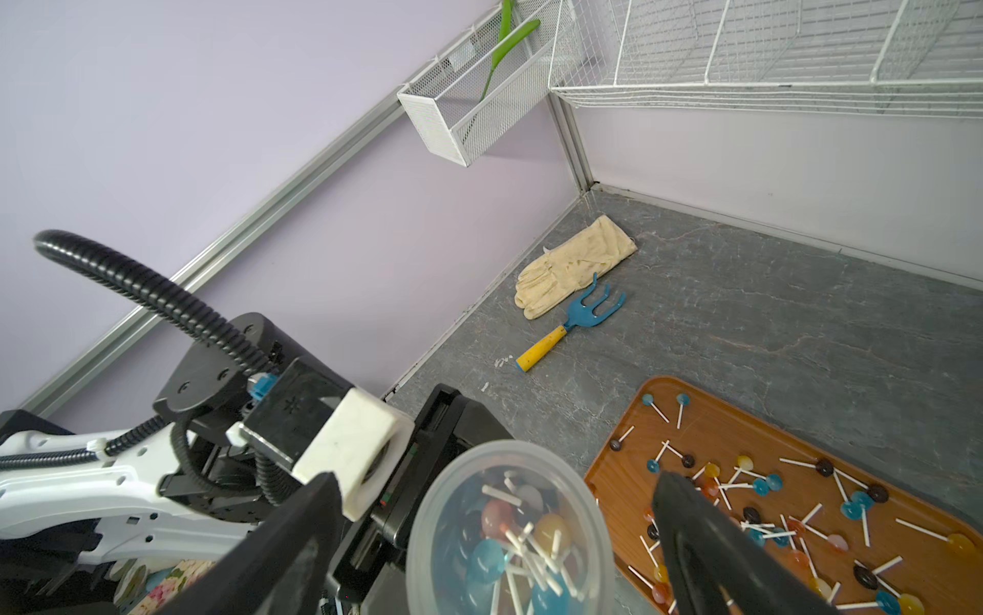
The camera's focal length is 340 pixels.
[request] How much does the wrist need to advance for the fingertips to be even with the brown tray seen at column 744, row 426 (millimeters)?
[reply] Close to 243 millimeters.
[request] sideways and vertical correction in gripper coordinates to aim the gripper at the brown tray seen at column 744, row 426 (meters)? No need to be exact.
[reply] It's 0.29 meters right and 0.22 meters down.
